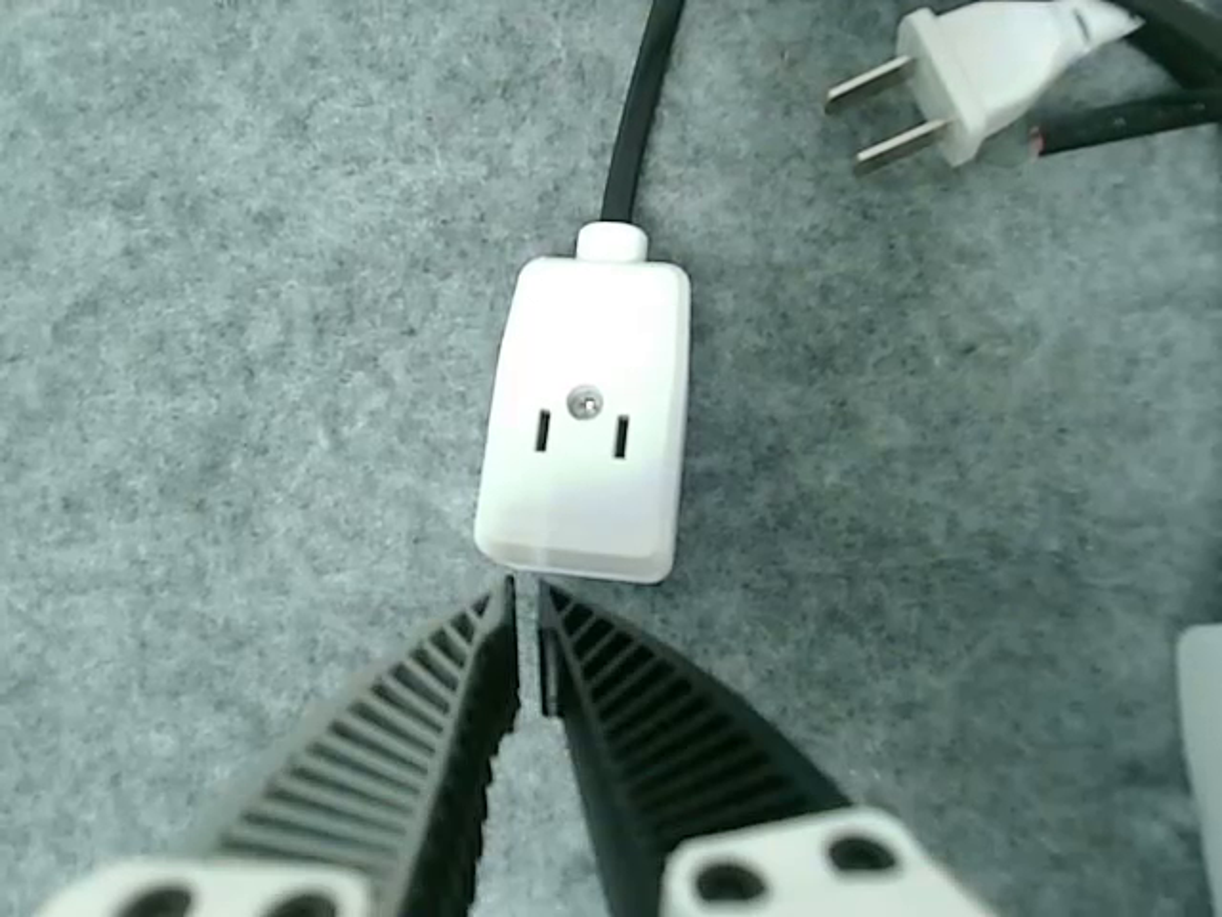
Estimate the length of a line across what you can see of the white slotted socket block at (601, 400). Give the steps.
Actual span ≈ 3.0 cm
Edge pixels: (493, 388), (686, 410)
Span in pixels = √((686 − 493)² + (410 − 388)²) = 194 px
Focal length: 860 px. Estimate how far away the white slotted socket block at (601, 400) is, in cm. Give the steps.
Distance = focal length × actual span / span in pixels = 860 × 3.0 / 194 = 13.3 cm
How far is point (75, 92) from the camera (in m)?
0.17
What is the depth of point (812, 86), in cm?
15.1
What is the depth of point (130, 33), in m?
0.17
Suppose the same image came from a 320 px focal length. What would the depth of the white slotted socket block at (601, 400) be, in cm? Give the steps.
Distance = focal length × actual span / span in pixels = 320 × 3.0 / 194 = 4.9 cm
